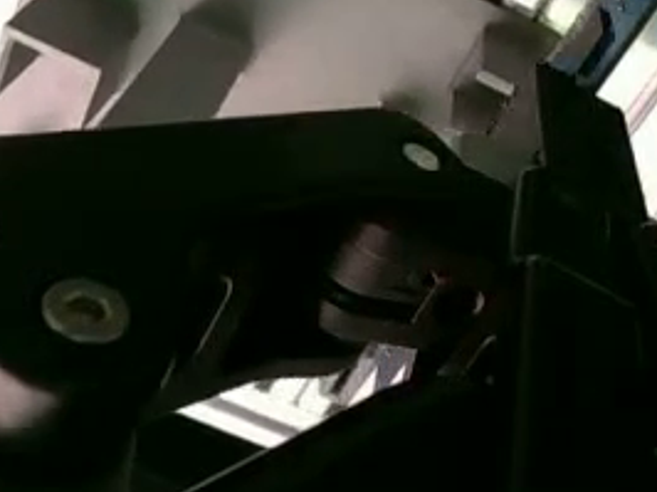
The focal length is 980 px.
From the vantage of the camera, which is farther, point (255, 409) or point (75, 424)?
point (255, 409)

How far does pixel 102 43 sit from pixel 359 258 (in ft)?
0.983

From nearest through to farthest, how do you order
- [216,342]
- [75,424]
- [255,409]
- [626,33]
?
[75,424], [216,342], [626,33], [255,409]

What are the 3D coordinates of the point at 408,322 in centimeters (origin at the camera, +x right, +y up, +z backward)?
(1.0, -0.9, -11.5)

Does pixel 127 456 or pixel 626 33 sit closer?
pixel 127 456

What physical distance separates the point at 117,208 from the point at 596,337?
46 mm

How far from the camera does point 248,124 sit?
10.9cm

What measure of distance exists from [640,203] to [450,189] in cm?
3.3

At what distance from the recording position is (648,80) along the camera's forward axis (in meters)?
0.387

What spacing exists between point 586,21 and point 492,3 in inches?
9.03

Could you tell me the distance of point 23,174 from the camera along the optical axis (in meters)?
0.092

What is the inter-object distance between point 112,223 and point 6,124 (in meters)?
0.378

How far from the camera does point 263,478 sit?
0.247 feet

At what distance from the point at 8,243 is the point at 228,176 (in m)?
0.024

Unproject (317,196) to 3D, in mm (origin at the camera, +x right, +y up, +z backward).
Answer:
(-1, 5, -104)

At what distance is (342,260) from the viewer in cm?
11.2

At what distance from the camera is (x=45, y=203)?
9.0 centimetres

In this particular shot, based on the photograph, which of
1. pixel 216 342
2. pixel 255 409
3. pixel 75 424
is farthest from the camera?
pixel 255 409

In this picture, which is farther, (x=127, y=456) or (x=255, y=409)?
(x=255, y=409)

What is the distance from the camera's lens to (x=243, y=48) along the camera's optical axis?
40.2cm

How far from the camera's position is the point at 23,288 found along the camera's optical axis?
0.266ft

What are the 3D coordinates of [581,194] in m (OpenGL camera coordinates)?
(0.032, 0.007, -0.122)

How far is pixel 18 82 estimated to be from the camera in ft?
1.415
